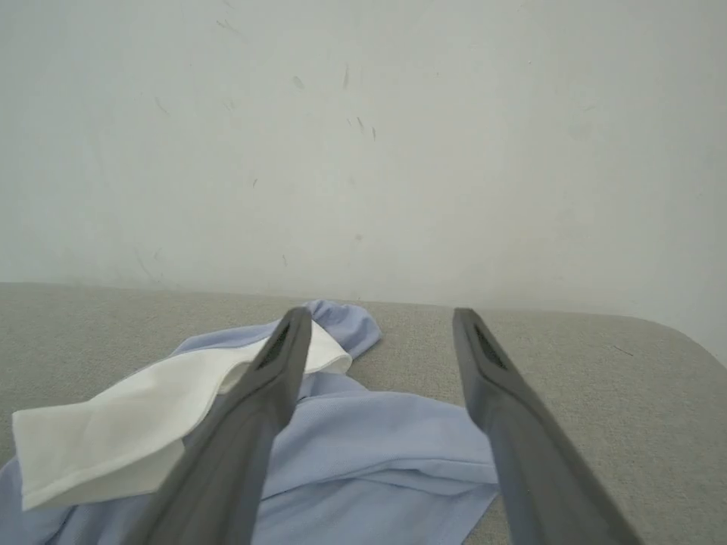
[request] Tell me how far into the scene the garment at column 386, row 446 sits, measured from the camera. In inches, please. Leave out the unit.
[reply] 9.1
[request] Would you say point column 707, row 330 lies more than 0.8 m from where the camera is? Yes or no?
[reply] no
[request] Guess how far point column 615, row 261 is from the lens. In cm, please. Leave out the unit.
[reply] 51.7
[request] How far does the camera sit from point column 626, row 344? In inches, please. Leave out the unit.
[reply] 15.3
